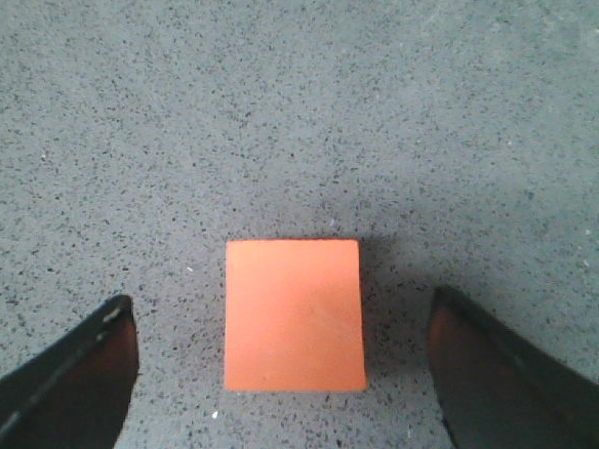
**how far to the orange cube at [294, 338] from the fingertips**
10.0 cm

